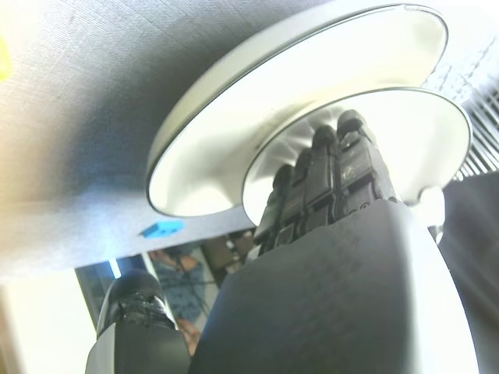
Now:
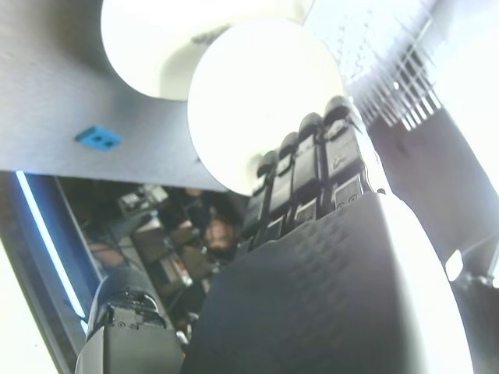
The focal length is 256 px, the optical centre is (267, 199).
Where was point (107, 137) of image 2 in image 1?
[171, 228]
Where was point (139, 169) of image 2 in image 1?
[204, 232]
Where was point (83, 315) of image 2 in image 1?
hidden
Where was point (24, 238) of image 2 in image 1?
[103, 289]
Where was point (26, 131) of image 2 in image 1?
[91, 243]
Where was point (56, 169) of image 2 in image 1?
[125, 253]
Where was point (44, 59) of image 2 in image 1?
[97, 201]
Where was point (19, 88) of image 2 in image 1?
[76, 223]
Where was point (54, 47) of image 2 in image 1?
[104, 192]
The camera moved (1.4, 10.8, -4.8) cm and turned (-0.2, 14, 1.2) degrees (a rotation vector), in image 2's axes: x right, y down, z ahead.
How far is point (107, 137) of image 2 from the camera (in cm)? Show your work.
Match in image 1: (171, 228)
Lens distortion: small
Corrected for the turn = (171, 228) rotated by (0.2, -14, -1.2) degrees = (92, 234)
Disparity in y = 234 − 137 = 97 px
Pixels from centre = 234 − 199 = 35 px
Depth = (focal length × move down − pixels from centre × move ahead) ÷ disparity = (256 × 10.8 − 35 × (-4.8)) ÷ 97 = (2764.8 − (-168)) ÷ 97 = 2932.8 ÷ 97 = 30.2 cm
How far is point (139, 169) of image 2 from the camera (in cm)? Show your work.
Match in image 1: (204, 232)
Lens distortion: small
Corrected for the turn = (204, 232) rotated by (0.2, -14, -1.2) degrees = (133, 236)
Disparity in y = 236 − 169 = 67 px
Pixels from centre = 236 − 199 = 37 px
Depth = (focal length × move down − pixels from centre × move ahead) ÷ disparity = (256 × 10.8 − 37 × (-4.8)) ÷ 67 = (2764.8 − (-177.6)) ÷ 67 = 2942.4 ÷ 67 = 43.9 cm
